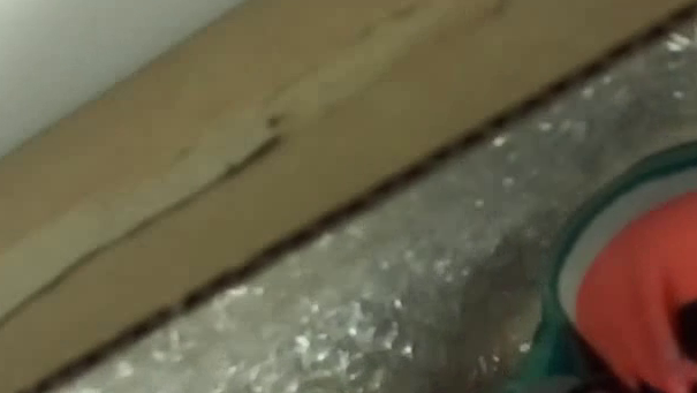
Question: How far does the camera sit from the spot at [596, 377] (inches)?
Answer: About 5 inches.

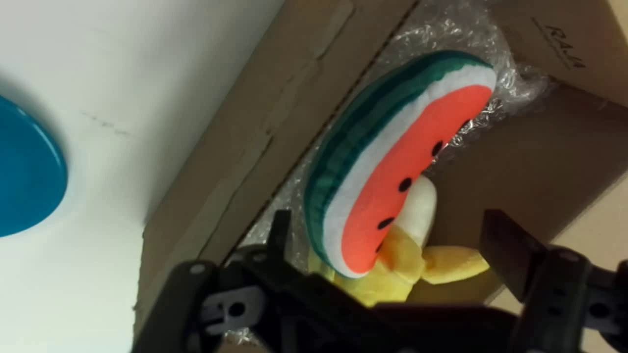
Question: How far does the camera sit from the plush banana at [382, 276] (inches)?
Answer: About 8 inches.

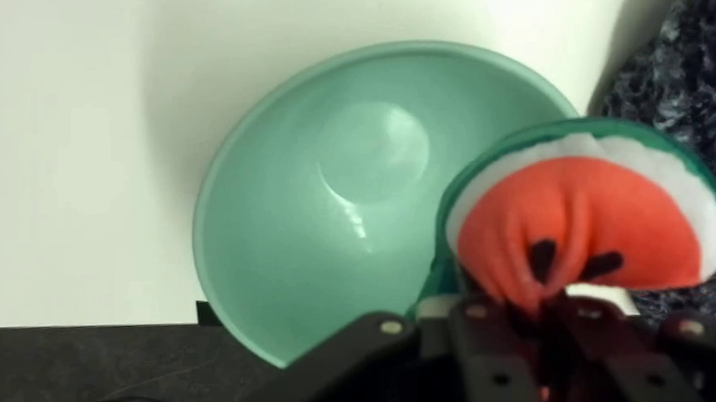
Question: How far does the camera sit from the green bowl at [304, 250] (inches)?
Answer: About 12 inches.

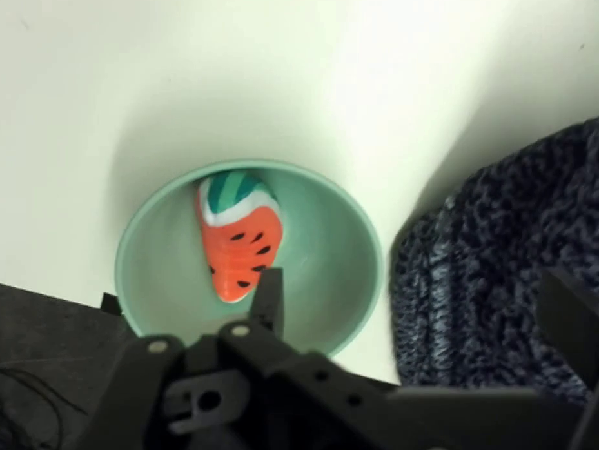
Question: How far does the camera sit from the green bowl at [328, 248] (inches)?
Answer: About 14 inches.

